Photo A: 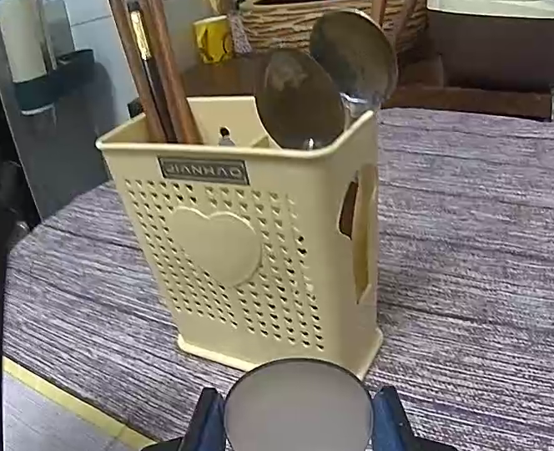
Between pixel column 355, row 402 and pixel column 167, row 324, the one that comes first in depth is pixel column 355, row 402.
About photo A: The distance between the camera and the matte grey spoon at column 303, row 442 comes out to 112 millimeters.
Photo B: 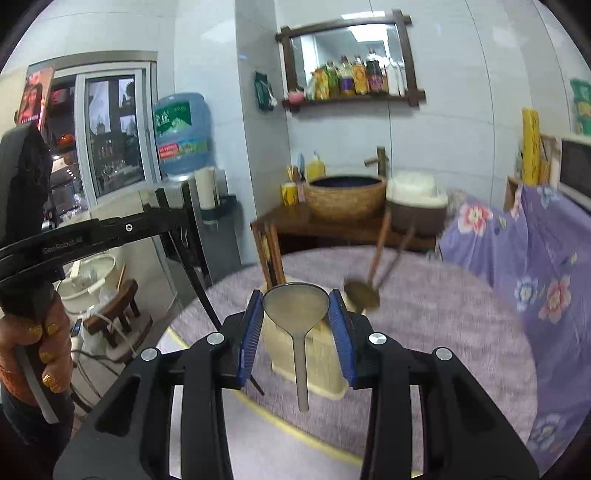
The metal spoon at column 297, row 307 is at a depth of 118 millimeters.
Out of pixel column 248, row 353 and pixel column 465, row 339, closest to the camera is pixel column 248, row 353.
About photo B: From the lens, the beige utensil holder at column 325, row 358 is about 235 millimeters away.
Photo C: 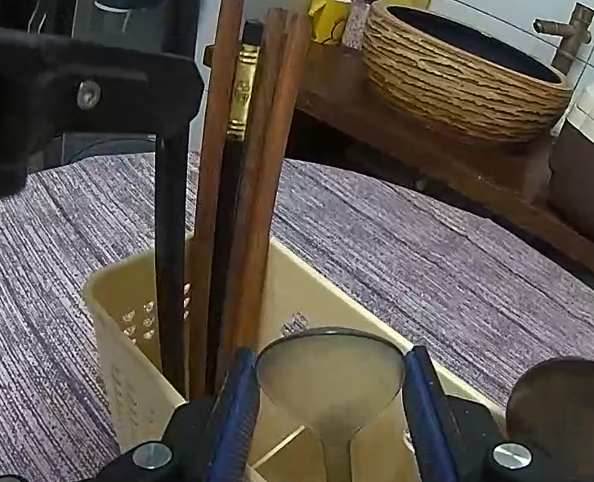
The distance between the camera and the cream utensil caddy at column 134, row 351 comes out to 129 millimeters.
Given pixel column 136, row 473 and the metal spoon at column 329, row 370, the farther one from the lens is the metal spoon at column 329, row 370.
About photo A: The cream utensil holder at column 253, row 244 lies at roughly 249 millimeters from the camera.
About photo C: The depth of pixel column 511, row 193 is 649 millimeters.
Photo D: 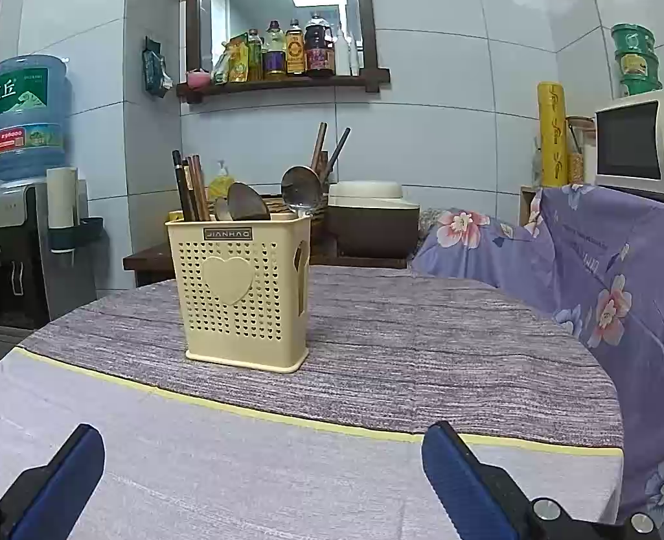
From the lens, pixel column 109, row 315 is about 553 millimeters away.
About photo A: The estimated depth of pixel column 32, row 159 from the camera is 970 millimeters.
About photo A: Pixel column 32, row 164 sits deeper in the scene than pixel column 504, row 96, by 239 millimeters.
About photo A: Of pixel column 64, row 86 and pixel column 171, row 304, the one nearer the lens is pixel column 171, row 304.
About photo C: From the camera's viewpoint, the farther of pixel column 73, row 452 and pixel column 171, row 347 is pixel column 73, row 452.
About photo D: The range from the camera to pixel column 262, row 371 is 398 millimeters.
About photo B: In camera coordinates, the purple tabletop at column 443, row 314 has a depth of 381 millimeters.
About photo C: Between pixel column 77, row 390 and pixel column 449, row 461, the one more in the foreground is pixel column 449, row 461.
